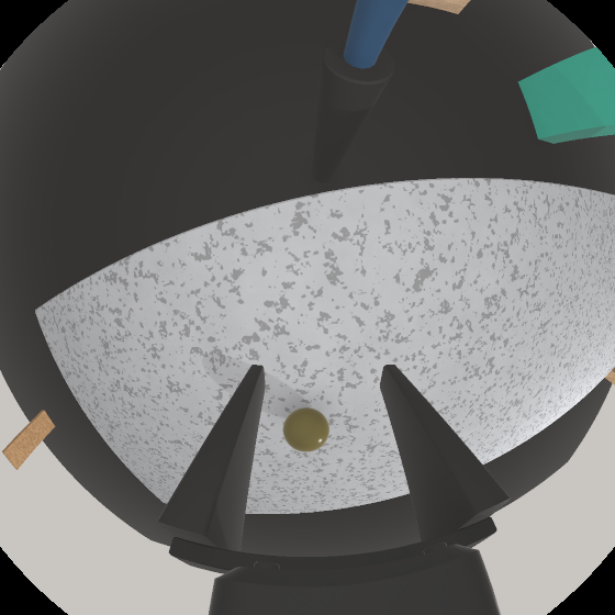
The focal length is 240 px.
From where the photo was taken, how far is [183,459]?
40.2 cm

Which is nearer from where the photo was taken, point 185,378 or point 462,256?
point 462,256

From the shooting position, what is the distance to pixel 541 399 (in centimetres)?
37.3

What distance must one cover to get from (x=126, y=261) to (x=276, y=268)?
219 millimetres

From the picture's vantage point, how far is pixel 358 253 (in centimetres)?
27.3

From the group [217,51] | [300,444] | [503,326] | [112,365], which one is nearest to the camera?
[300,444]

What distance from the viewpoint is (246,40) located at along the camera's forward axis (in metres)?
0.587

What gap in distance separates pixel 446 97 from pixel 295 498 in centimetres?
156.9

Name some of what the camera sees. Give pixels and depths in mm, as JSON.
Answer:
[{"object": "ball", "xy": [305, 429], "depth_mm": 288}]

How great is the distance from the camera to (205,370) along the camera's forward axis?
1.062 feet

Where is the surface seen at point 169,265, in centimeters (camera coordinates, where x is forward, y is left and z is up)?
(27.5, 17.8, 5.4)

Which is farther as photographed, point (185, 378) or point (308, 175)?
point (308, 175)

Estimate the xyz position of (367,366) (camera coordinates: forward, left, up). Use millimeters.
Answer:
(321, -83, -81)

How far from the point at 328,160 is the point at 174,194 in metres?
0.688

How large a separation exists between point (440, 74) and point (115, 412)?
169.8 centimetres

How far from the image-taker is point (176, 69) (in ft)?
2.028

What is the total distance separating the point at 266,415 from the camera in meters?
0.350

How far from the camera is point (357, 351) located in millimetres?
314
